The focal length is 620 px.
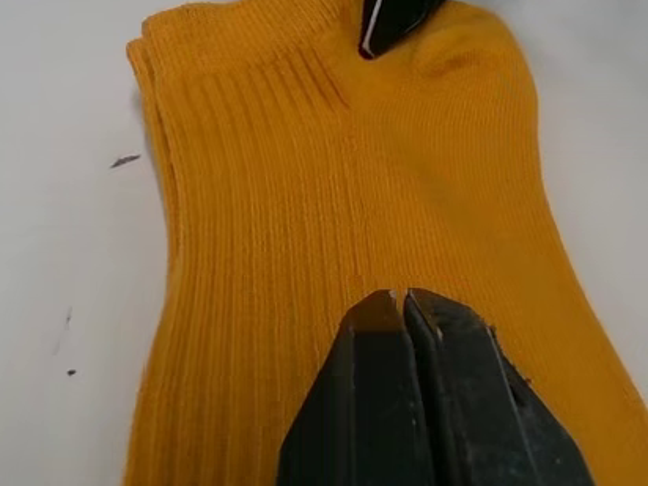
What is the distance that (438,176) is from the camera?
133mm

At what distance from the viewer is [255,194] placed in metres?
0.127

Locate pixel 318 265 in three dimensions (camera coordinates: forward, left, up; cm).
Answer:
(11.5, 0.1, -0.4)

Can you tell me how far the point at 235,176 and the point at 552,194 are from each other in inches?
2.82

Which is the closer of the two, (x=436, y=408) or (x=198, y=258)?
(x=436, y=408)

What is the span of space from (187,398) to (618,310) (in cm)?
8.2

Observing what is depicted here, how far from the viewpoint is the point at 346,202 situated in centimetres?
12.6

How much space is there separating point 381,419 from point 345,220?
6.3 centimetres

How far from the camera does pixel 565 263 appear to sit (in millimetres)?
122

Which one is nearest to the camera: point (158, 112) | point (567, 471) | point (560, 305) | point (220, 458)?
point (567, 471)

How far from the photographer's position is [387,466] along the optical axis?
5.8cm

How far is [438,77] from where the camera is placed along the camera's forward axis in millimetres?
155

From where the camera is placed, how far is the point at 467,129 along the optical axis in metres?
0.145

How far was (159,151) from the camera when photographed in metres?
0.137

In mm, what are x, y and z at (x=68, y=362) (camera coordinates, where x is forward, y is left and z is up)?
(113, 46, -22)

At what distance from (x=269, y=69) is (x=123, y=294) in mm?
64

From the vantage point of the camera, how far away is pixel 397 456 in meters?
0.059

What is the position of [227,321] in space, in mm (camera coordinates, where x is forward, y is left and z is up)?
(107, 16, -13)

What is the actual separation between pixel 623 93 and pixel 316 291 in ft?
0.362

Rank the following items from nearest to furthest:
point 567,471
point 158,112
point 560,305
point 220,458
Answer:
point 567,471 < point 220,458 < point 560,305 < point 158,112

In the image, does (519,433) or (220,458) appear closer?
(519,433)

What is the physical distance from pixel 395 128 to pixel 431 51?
29 millimetres

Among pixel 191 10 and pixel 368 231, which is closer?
pixel 368 231
